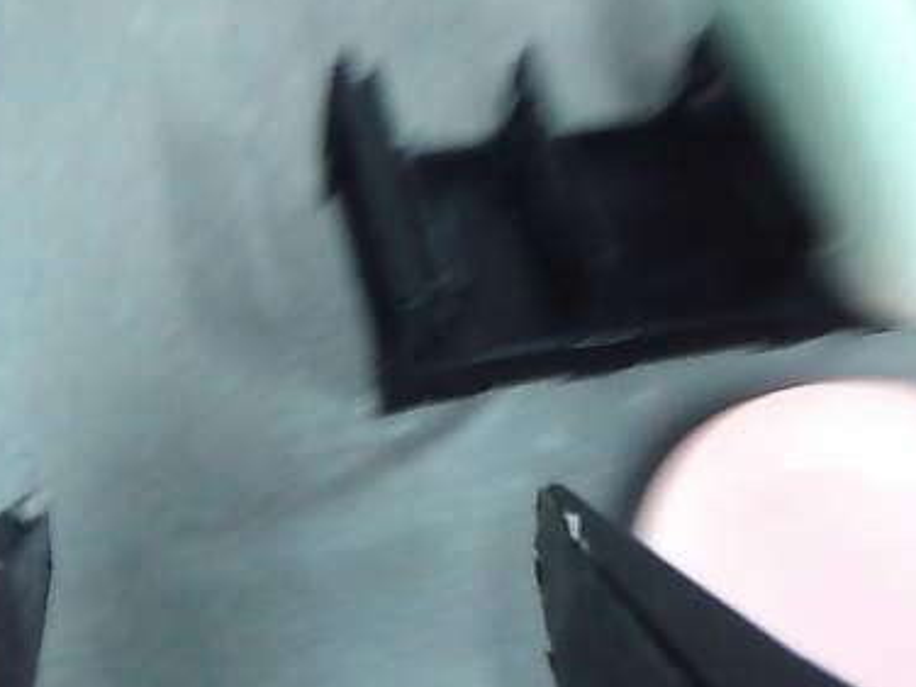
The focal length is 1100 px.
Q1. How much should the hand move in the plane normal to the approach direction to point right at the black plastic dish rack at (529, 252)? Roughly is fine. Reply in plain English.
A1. You'd move 0.10m to the right and 0.09m down.

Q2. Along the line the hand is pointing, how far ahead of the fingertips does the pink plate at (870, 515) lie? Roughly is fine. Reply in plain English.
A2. Something like 0.25m.

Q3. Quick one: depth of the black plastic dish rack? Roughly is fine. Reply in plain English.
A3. Somewhere near 0.46m.

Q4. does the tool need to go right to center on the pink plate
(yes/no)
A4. Yes

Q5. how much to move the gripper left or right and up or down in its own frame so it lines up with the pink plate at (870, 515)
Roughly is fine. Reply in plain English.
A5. Go 0.21m to the right and 0.16m down.

